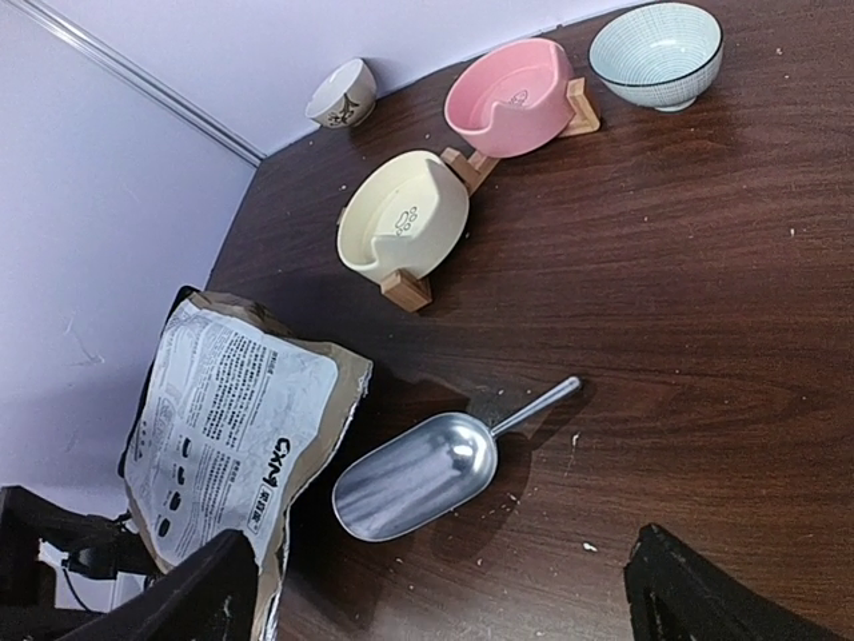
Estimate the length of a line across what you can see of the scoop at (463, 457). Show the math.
Actual size ≈ 5.5 cm
Endpoints: (438, 415), (482, 490)
Apparent size = √((482 - 438)² + (490 - 415)²) = 87 px
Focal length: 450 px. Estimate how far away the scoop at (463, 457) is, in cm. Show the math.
Distance from the camera = focal length · actual size / apparent size = 450 · 5.5 / 87 = 28.4 cm
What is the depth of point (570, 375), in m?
0.287
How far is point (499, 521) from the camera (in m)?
0.275
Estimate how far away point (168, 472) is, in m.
0.349
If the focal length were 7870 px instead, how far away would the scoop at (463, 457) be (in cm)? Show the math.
Distance from the camera = focal length · actual size / apparent size = 7870 · 5.5 / 87 = 497.5 cm
